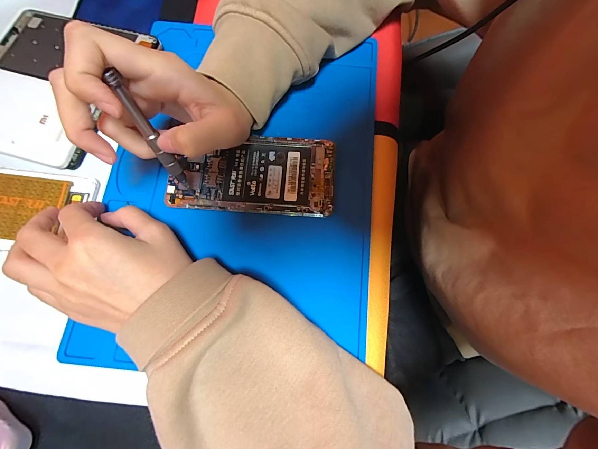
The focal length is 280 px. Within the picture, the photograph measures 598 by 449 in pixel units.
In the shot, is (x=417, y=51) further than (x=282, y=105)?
Yes

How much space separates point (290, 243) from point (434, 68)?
45.3 cm

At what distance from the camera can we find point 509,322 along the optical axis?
0.22 m

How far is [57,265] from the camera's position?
163 mm

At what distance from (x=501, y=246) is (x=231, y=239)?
269 mm

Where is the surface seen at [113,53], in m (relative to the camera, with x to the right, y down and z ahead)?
(-0.091, -0.083, 0.136)

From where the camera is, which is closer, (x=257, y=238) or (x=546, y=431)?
(x=257, y=238)

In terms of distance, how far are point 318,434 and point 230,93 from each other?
0.749ft

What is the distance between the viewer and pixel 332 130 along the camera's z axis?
25.6 centimetres

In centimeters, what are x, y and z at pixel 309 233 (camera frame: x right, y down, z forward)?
(0.9, 0.8, 23.2)

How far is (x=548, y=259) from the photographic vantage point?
0.759 feet

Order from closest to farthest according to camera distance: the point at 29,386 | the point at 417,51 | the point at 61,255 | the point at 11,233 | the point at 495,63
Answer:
the point at 61,255
the point at 29,386
the point at 11,233
the point at 495,63
the point at 417,51

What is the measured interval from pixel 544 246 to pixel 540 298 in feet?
0.16

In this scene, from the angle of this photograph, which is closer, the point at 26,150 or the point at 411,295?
the point at 26,150

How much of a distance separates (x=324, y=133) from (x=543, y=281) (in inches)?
8.71

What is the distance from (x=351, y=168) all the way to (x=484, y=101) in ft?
0.56

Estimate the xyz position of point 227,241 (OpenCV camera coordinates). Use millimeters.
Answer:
(-59, 14, 229)

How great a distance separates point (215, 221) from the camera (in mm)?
233

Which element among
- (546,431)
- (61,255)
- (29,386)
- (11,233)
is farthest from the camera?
(546,431)

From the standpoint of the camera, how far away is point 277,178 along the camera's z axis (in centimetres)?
24.0

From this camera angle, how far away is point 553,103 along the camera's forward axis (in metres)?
0.21

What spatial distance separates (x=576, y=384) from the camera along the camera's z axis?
17.0cm

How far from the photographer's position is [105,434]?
0.20 metres
